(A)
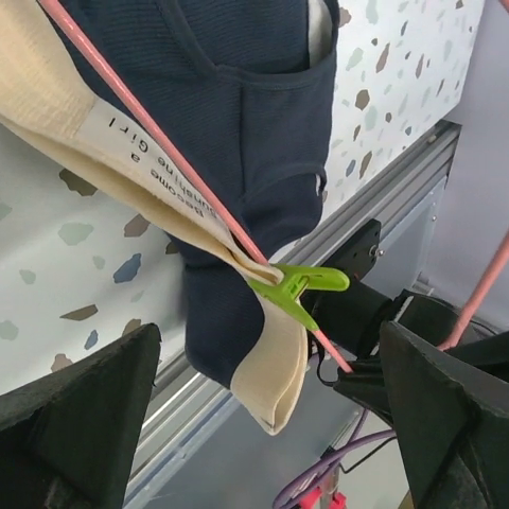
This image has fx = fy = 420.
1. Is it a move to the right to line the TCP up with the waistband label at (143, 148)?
No.
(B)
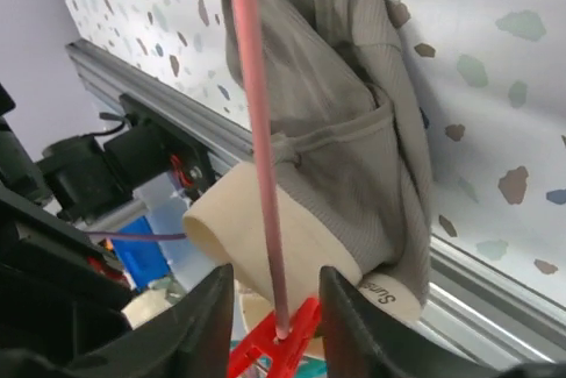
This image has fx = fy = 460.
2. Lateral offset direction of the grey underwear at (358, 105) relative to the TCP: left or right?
Right.
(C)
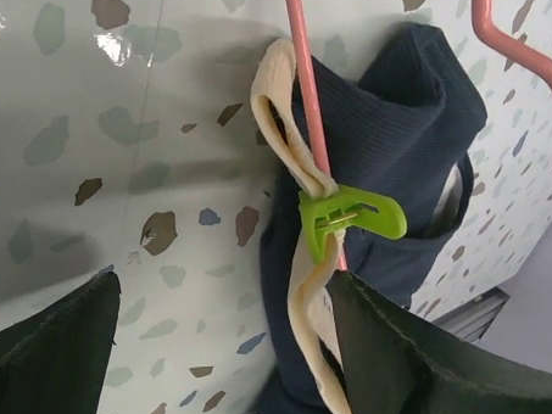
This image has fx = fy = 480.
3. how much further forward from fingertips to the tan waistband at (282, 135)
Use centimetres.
2.3 cm.
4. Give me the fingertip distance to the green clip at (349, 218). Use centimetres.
4.2 cm.
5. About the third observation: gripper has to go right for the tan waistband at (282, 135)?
Yes.
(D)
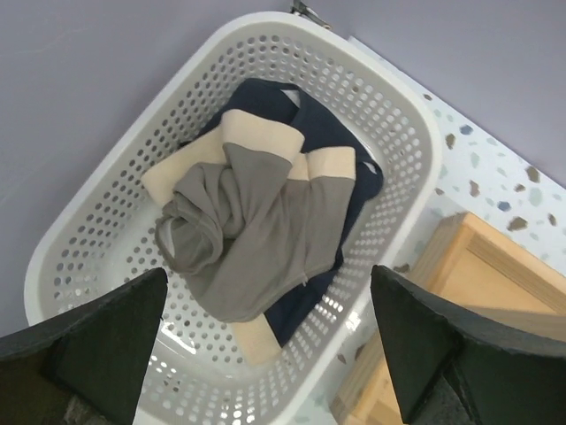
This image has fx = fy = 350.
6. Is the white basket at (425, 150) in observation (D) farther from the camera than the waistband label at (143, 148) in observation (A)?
Yes.
